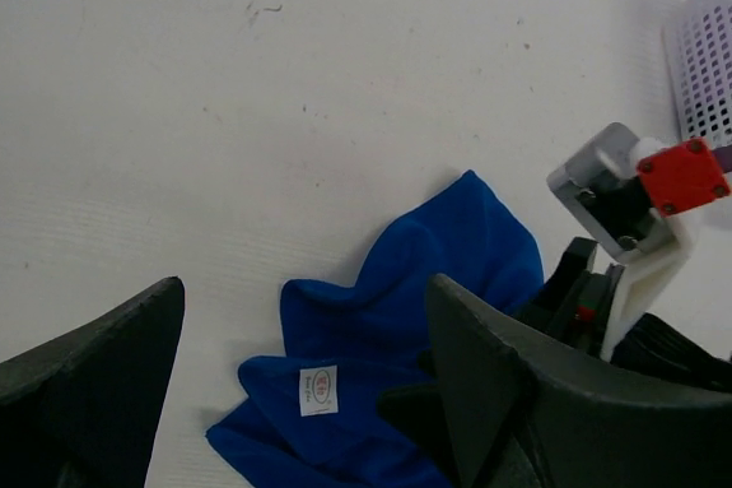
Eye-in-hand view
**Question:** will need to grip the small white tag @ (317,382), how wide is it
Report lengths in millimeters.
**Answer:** 24 millimeters

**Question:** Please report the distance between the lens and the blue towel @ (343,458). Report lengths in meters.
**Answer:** 0.331 meters

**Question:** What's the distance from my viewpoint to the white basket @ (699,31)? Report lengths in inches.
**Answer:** 19.9 inches

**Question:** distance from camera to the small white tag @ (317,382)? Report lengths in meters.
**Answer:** 0.320 meters

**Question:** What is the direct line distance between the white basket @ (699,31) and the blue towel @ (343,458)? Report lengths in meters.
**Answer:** 0.539 meters

